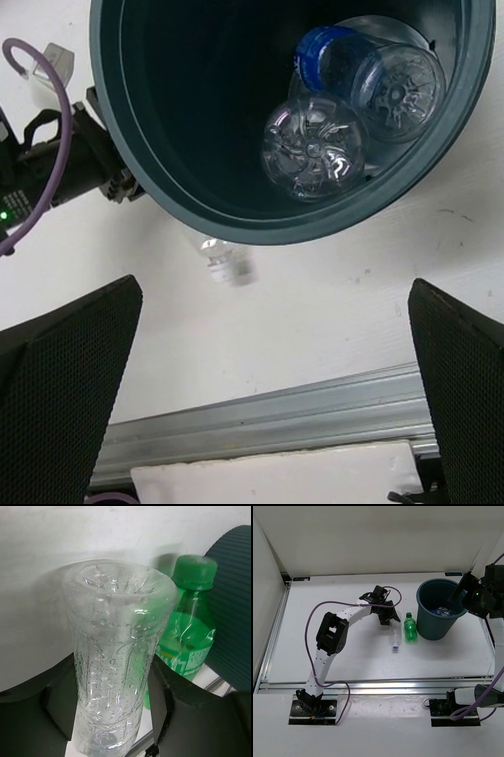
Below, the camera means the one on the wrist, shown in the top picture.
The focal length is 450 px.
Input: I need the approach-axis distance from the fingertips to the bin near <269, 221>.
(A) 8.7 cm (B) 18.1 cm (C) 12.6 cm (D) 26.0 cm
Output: (A) 8.7 cm
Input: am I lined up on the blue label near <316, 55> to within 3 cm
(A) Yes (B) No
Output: (B) No
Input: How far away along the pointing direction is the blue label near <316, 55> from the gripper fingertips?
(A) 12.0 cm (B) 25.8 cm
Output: (B) 25.8 cm
